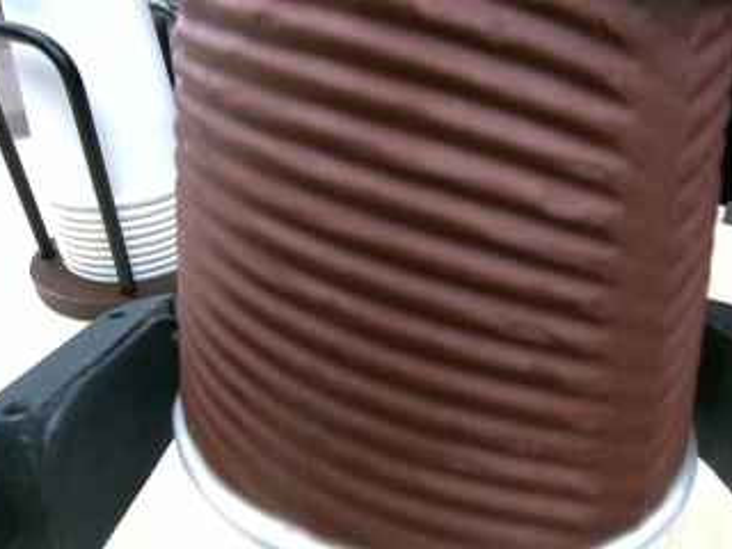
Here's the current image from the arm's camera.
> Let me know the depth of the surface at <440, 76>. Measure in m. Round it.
0.04 m
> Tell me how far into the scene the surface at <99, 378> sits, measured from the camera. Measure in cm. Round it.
7 cm
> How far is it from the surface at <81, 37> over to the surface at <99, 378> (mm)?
186 mm
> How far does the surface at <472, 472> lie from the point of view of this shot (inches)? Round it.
2 in
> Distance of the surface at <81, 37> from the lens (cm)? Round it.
20 cm
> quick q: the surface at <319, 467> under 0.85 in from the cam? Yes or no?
no
